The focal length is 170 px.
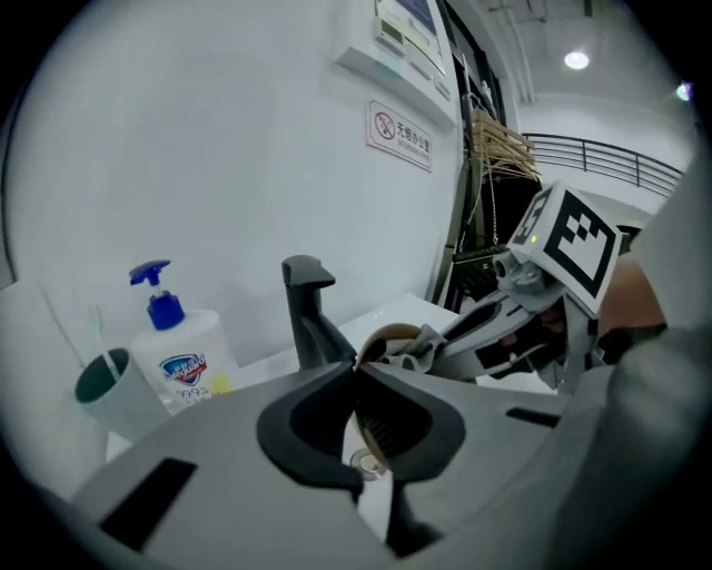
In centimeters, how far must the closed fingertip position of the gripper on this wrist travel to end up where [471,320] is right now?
12.0

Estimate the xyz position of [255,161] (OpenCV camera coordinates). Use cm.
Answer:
(-14.0, -17.1, 18.7)

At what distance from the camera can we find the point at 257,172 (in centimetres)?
19.3

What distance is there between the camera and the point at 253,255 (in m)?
0.224

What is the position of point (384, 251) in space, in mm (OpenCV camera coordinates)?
(71, -75, 390)

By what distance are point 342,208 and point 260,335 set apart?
0.267m

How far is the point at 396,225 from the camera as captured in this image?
0.394 metres

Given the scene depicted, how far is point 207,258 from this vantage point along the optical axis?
0.603 feet

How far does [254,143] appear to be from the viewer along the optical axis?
17.6 cm

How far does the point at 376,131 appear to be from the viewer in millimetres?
285

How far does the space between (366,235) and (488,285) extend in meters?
0.464

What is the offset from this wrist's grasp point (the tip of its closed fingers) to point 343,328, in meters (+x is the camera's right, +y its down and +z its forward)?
(-0.031, 0.042, 0.225)

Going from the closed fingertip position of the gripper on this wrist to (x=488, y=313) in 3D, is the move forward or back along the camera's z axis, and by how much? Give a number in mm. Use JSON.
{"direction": "forward", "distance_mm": 27}

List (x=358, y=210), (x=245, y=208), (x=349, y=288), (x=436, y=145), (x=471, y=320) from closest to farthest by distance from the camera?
1. (x=471, y=320)
2. (x=245, y=208)
3. (x=358, y=210)
4. (x=349, y=288)
5. (x=436, y=145)

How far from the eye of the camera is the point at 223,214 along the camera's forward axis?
18.3 cm

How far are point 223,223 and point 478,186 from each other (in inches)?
27.59

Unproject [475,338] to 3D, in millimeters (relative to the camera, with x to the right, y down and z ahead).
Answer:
(89, 42, 104)

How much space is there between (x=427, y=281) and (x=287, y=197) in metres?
0.497

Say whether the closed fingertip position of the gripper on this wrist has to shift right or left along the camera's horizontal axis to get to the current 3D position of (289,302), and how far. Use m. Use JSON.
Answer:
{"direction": "left", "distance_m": 0.080}

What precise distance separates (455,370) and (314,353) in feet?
0.532

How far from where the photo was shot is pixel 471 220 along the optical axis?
493 millimetres

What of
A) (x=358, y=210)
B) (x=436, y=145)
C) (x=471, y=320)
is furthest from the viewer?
(x=436, y=145)

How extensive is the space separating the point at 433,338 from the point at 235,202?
0.289m

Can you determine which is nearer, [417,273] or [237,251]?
[237,251]

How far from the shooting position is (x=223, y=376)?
0.435 ft

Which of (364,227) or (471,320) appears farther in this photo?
(364,227)
